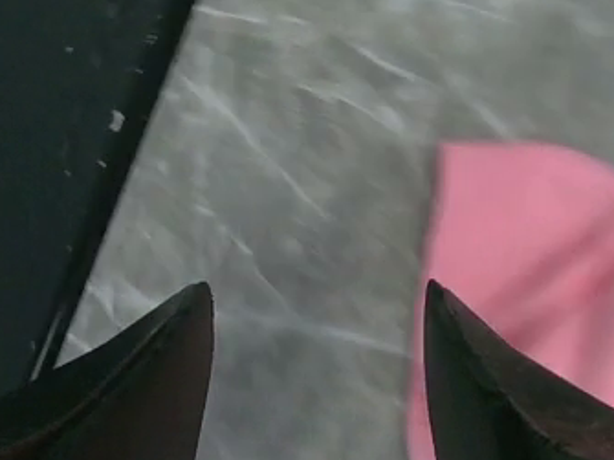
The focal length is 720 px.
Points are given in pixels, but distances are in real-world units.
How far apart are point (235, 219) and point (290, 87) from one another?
1.68 inches

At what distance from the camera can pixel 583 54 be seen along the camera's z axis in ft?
0.645

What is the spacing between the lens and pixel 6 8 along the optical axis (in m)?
0.194

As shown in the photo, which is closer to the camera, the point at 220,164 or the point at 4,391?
the point at 220,164

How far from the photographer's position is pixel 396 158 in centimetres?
20.8

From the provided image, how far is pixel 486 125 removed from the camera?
8.04 inches

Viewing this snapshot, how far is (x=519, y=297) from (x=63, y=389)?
15.4 cm

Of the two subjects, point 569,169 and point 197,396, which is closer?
point 197,396

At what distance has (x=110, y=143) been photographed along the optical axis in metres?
0.208

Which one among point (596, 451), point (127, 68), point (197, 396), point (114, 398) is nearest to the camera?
point (596, 451)

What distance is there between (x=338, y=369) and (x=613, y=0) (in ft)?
0.448

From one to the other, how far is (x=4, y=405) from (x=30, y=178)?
13.5 cm

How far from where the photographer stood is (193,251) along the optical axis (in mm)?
220

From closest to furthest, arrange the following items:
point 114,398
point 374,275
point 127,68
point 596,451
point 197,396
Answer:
point 596,451
point 114,398
point 197,396
point 127,68
point 374,275

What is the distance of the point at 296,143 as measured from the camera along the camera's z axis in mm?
208

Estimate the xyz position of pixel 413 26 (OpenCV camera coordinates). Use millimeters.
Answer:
(29, -56, 196)

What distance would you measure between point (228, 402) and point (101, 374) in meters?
0.145

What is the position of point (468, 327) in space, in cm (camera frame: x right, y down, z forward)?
(2.6, 1.6, 11.6)

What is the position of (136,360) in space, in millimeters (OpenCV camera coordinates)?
(-24, 18, 102)

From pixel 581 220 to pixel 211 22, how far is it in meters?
0.119

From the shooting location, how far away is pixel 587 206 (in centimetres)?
20.5

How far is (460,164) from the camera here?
0.205 m
